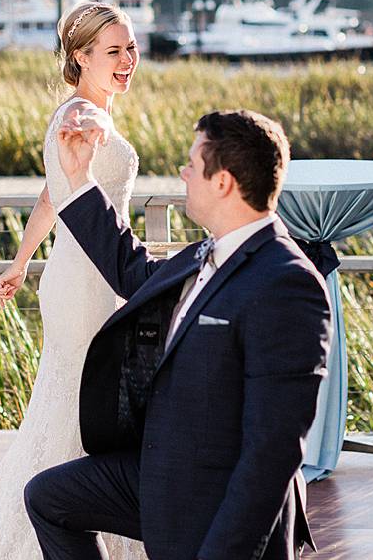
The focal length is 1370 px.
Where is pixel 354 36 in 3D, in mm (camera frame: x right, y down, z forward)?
(6844, -9913, 55223)

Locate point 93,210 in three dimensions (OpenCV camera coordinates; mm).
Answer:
(-199, -148, 2931)

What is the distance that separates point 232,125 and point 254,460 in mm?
573

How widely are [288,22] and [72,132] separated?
5428 cm

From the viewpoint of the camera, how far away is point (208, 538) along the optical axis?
2367 mm

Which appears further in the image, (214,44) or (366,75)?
(214,44)

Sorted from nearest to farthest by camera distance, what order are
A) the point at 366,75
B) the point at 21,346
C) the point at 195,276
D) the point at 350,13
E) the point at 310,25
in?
the point at 195,276, the point at 21,346, the point at 366,75, the point at 310,25, the point at 350,13

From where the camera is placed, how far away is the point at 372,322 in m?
6.48

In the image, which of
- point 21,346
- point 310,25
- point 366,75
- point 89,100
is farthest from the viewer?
point 310,25

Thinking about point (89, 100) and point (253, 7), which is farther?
point (253, 7)

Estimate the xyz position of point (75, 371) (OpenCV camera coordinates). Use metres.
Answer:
(-0.27, 0.22, 3.32)

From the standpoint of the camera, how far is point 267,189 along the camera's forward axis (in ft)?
7.96

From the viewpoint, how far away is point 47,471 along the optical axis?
2.84 m

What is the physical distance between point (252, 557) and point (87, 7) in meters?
1.48

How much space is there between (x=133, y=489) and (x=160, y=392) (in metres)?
0.29

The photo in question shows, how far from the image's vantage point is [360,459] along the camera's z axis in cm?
480

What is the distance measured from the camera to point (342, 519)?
4.17m

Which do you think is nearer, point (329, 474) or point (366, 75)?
point (329, 474)

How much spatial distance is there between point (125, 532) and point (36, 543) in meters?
0.60

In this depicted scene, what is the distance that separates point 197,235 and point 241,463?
5633 mm

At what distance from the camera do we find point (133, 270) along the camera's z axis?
9.62 feet

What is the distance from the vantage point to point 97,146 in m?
3.12

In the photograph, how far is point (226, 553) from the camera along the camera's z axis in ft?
7.71
